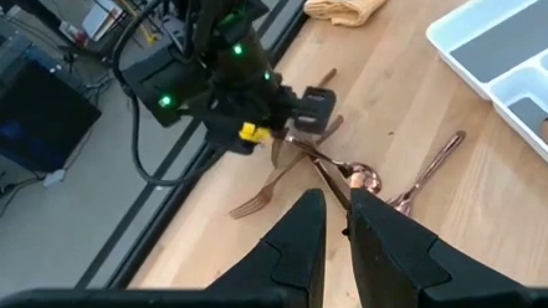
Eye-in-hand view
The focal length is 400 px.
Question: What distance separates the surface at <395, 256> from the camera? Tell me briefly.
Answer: The camera sees the surface at <395, 256> at a depth of 2.7in.

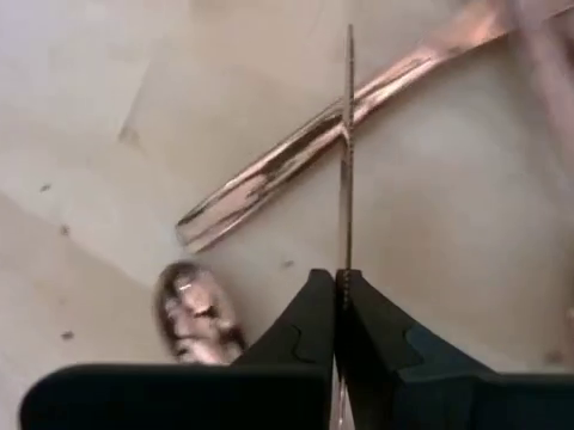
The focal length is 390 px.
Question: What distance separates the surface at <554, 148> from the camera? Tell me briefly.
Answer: The camera sees the surface at <554, 148> at a depth of 4.7in.

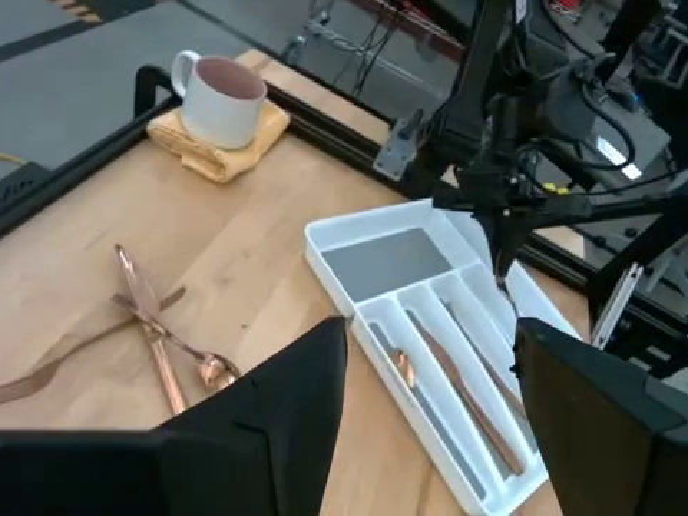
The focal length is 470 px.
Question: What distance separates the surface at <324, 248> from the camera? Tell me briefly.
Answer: The camera sees the surface at <324, 248> at a depth of 24.5in.

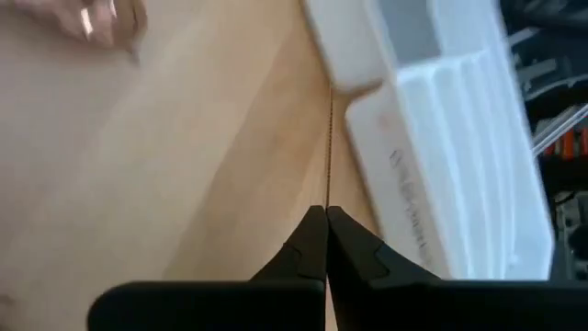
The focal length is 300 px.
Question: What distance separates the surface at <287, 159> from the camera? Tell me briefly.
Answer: The camera sees the surface at <287, 159> at a depth of 6.3in.

